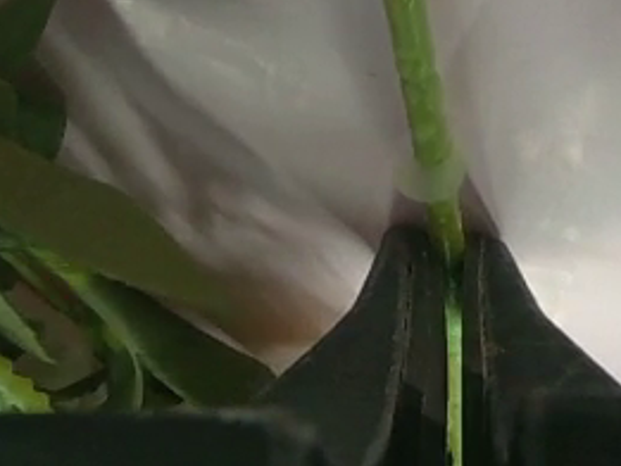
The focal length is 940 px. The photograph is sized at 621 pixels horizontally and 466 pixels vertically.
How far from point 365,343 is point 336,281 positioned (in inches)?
2.29

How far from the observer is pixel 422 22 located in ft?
0.338

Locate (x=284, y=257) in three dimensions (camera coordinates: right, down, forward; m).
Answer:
(-0.004, 0.004, 0.152)

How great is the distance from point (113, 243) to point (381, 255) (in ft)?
0.124

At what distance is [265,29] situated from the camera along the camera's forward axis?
110 mm

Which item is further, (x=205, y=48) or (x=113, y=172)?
(x=113, y=172)

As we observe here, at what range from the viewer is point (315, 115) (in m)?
0.122

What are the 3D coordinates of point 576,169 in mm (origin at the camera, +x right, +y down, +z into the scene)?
(36, -8, 124)

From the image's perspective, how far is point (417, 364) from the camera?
93mm

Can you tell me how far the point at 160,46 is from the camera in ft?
0.378

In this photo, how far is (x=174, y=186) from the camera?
14.1cm

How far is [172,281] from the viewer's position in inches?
4.45

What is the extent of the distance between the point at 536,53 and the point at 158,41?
4.5cm

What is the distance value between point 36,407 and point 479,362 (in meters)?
0.059

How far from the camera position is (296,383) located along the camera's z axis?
8.8 cm

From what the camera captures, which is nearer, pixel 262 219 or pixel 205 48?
pixel 205 48

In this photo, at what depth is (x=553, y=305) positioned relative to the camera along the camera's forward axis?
0.156 meters

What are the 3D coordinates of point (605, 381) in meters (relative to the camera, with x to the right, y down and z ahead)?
(0.027, 0.014, 0.085)

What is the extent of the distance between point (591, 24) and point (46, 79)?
6.8cm
